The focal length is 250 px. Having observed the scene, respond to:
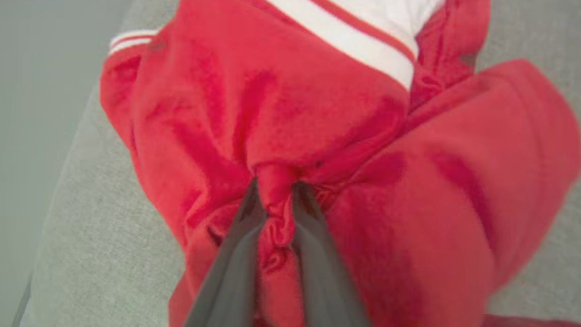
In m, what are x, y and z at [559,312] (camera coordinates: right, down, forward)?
(0.135, 0.075, 0.115)

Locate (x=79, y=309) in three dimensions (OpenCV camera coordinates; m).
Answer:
(-0.158, 0.109, 0.180)

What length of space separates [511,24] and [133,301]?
297 mm

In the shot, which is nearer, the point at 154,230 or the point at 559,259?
the point at 559,259

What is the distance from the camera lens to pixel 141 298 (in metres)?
0.169

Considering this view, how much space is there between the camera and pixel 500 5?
0.140 meters

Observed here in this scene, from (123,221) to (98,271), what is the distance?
0.042 metres

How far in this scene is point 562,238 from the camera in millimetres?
119

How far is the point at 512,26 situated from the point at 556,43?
1.00 inches

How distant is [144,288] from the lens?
16.9cm

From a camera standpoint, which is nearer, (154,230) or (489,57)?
(489,57)

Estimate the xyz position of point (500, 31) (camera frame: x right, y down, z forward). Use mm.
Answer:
(121, -76, 138)

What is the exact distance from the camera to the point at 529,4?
13.8 cm

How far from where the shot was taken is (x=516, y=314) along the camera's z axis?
0.119 meters

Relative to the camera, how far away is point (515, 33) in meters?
0.136

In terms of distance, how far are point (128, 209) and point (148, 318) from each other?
75 millimetres

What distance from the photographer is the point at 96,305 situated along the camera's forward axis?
0.581ft

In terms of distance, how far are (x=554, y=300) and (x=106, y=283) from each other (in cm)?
27.1

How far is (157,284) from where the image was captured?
16.6 cm
